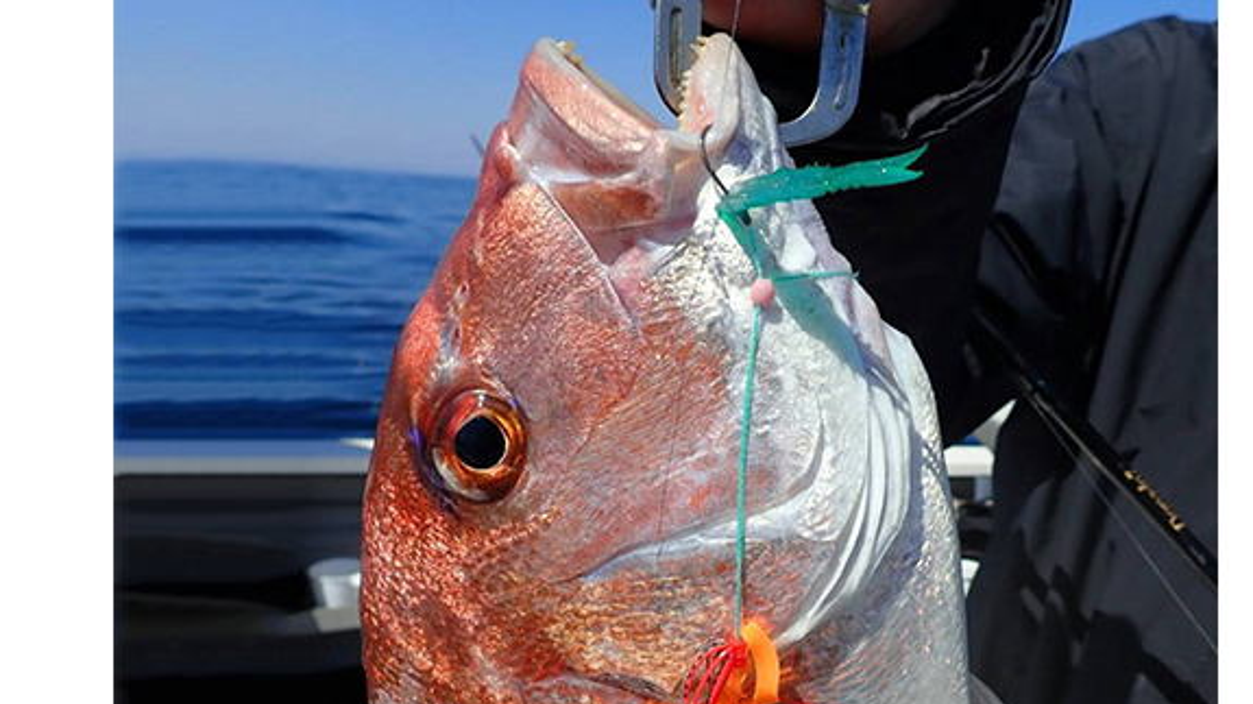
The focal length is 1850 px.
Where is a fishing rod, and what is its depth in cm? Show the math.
Position in the image: (1099, 452)
Opposite edges: (975, 308), (1219, 591)
Size in pixels = √((1219 - 975)² + (591 - 308)²) = 374 px
Real size ≈ 15.3 cm
Depth = focal length · real size / size in pixels = 1850 · 15.3 / 374 = 75.7 cm
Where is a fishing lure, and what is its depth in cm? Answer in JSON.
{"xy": [728, 668], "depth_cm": 49.0}
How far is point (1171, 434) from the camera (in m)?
0.80
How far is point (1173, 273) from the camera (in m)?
0.81
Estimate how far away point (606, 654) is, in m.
0.51
